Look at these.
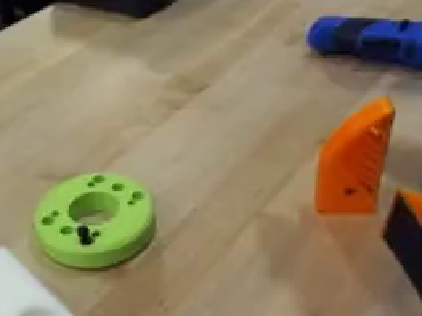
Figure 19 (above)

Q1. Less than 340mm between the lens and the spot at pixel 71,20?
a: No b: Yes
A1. a

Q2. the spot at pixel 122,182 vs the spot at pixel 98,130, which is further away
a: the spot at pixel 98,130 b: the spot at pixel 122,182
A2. a

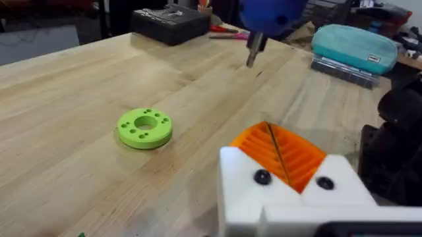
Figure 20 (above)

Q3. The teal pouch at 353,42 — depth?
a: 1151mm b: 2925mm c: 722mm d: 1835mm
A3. c

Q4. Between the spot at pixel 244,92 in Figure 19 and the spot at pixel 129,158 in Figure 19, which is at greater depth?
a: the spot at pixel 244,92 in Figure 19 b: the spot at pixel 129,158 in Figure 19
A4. a

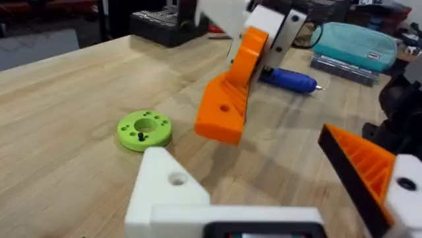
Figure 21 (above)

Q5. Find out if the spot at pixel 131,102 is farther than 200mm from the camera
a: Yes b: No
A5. a

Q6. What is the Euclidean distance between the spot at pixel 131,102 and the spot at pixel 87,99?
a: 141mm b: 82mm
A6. b

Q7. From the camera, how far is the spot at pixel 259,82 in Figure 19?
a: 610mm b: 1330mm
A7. a

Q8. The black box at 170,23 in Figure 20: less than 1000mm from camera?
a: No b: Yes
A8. b

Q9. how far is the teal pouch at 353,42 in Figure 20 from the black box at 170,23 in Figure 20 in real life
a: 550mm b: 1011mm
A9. a

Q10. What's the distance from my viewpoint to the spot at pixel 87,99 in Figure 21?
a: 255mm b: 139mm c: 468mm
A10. c

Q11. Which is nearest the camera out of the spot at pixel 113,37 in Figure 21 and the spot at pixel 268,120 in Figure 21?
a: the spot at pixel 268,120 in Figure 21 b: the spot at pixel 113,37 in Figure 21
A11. a

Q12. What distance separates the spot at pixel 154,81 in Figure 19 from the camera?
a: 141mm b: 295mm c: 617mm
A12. c

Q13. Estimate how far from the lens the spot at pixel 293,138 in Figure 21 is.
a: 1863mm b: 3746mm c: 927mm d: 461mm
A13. d

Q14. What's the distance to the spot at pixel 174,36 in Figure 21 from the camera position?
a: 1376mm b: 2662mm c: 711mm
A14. c

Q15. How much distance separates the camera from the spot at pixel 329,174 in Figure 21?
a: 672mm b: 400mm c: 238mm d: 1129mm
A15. b

